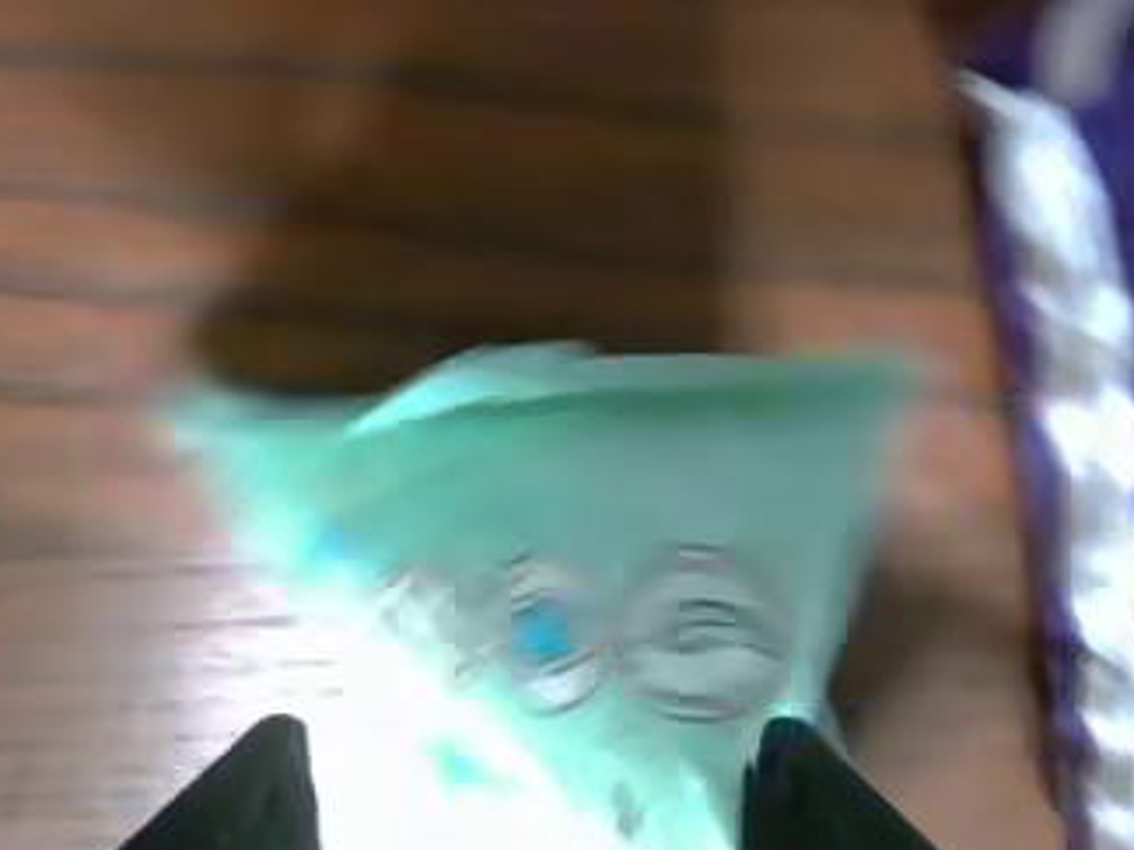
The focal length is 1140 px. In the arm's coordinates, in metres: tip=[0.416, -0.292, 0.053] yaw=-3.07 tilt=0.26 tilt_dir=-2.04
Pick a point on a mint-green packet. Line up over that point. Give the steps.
Mint-green packet: at (582, 554)
Where the gripper would land: (459, 567)
Gap right in the picture ≈ 0.014 m
Gap up in the picture ≈ 0.002 m
Picture right, in the arm's axes = (cos(yaw), sin(yaw)) = (cos(-3.07), sin(-3.07)) = (-0.997, -0.072)
Picture up, in the arm's axes = (-sin(yaw), cos(yaw)) = (0.072, -0.997)
Move = gap right * picture right + gap up * picture up = 0.014 * (-0.997, -0.072) + 0.002 * (0.072, -0.997) = (-0.014, -0.003) m
New position = tip + move = (0.416, -0.292) + (-0.014, -0.003) = (0.402, -0.295) m
Length of the move = sqrt((-0.014)^2 + (-0.003)^2) = 0.014 m
Lined up already (within 0.02 m)? 0.014 < 0.02, so yes
